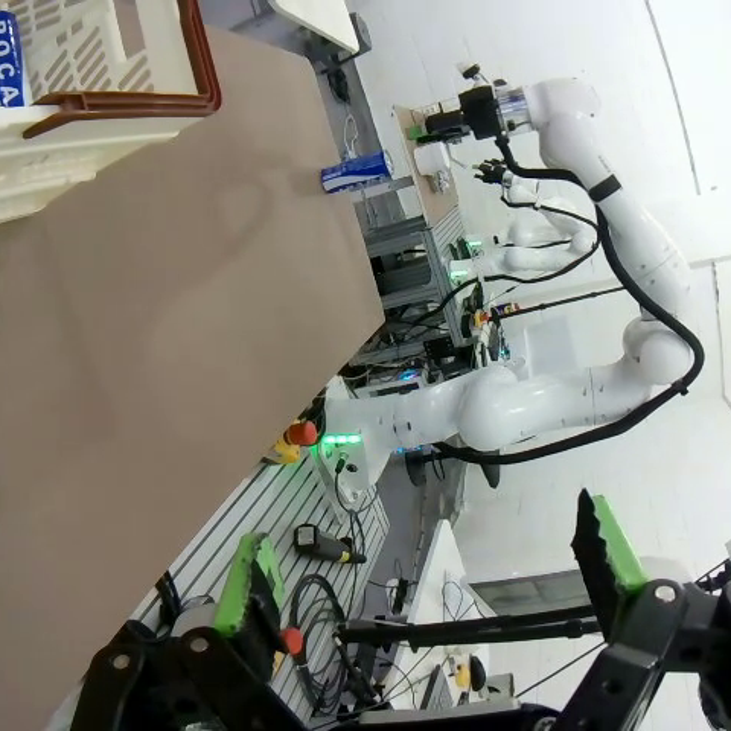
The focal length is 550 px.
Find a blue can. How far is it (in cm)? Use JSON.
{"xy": [361, 171], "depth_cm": 97.4}
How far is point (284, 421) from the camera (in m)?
0.734
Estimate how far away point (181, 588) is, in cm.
66.0
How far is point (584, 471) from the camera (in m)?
4.079
